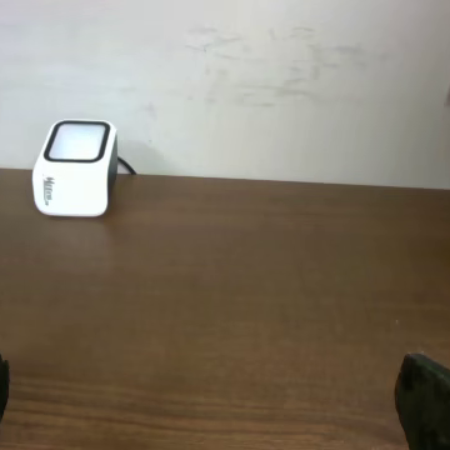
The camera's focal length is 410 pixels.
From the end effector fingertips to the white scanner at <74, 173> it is 424 mm.
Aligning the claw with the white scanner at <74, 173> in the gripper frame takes 152 mm to the left and 74 mm down.
